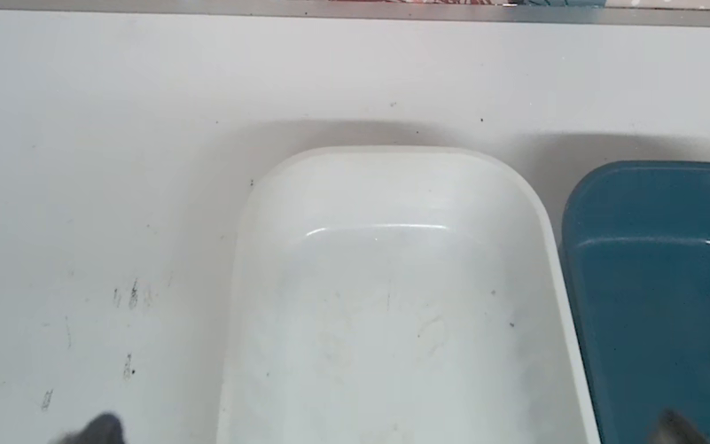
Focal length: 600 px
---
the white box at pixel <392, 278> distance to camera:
368mm.
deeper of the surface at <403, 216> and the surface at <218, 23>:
The surface at <218, 23>.
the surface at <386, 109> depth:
428mm.
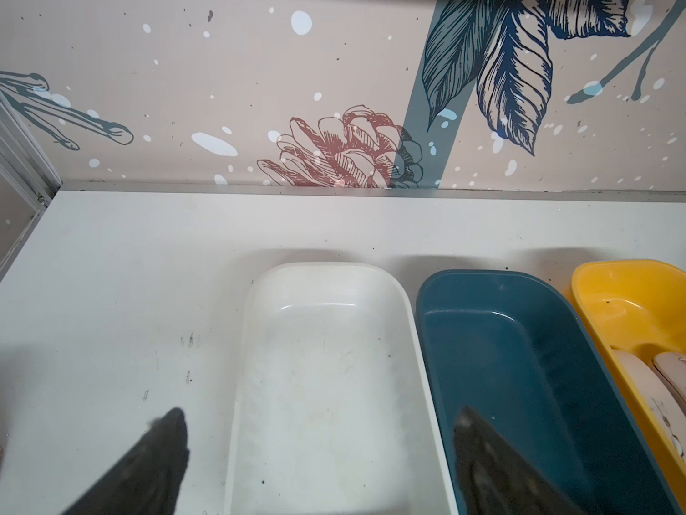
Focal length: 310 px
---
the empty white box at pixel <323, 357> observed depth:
335mm.
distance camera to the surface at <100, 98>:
370mm.
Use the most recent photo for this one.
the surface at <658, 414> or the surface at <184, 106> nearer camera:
The surface at <658, 414>.
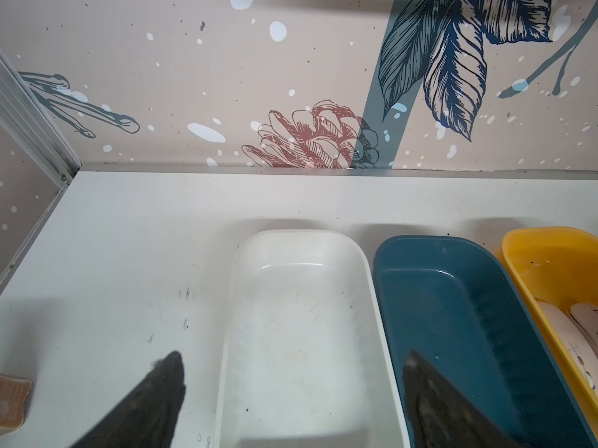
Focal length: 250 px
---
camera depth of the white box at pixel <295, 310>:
331mm.
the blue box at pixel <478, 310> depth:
345mm.
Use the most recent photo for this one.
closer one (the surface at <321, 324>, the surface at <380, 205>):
The surface at <321, 324>.
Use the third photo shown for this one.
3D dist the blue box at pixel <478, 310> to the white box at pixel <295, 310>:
244mm.
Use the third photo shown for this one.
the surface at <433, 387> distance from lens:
78mm.
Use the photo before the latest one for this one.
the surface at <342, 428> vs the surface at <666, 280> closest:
The surface at <342, 428>.
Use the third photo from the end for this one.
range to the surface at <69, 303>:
360mm.
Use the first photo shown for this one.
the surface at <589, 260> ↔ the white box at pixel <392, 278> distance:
122mm.
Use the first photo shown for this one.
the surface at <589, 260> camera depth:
372mm.
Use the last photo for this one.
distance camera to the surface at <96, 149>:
456mm.
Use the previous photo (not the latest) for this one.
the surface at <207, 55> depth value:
352mm.
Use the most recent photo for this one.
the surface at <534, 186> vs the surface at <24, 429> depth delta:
263mm.
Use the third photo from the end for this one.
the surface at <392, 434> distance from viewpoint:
332mm.
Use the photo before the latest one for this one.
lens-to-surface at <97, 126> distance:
396mm.
